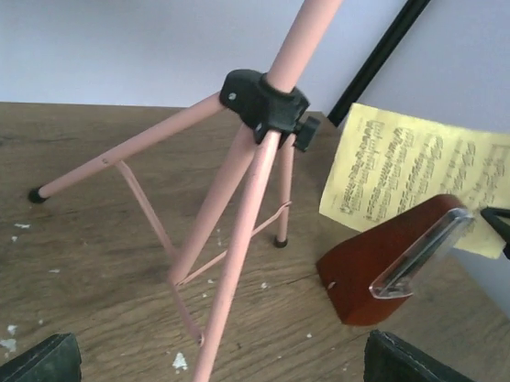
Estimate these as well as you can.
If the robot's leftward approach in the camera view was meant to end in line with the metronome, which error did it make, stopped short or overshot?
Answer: Overshot.
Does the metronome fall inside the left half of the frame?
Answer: No.
